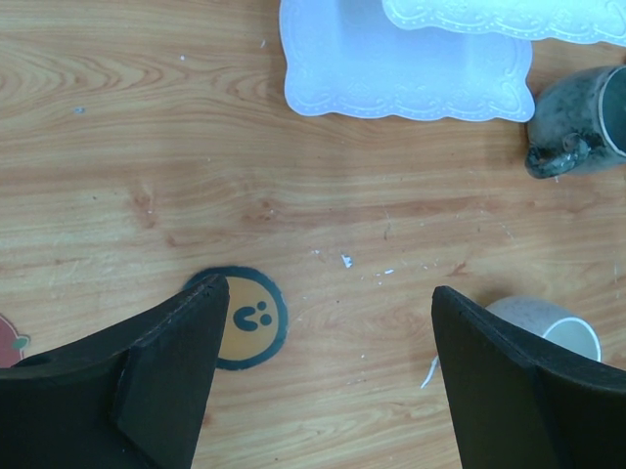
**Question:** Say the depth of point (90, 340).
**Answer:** Around 9 centimetres.

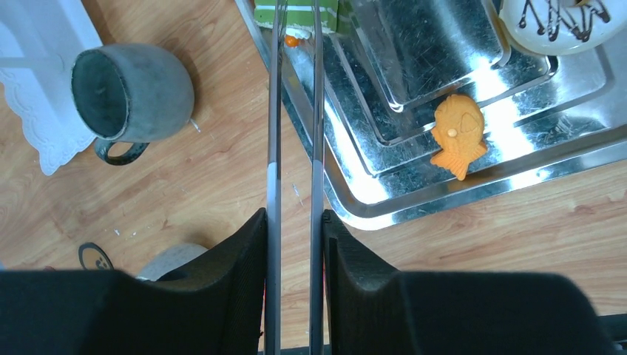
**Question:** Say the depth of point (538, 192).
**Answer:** Around 23 centimetres.

